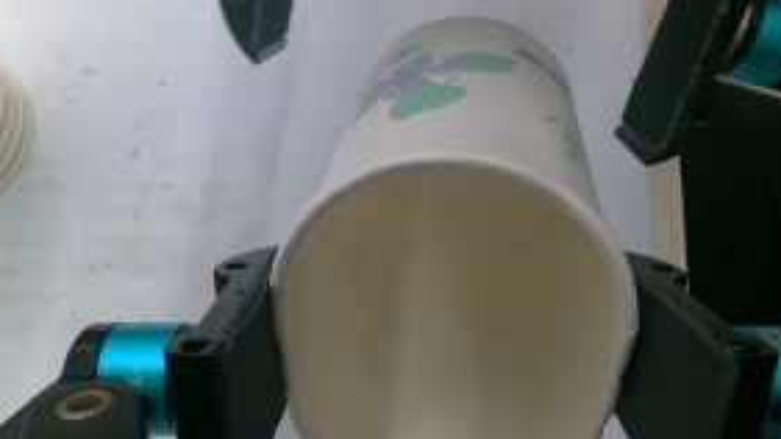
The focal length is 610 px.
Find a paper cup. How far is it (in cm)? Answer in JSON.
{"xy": [457, 315], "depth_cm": 8.8}
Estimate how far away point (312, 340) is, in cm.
9.0
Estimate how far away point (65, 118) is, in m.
0.243
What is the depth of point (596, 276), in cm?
8.1
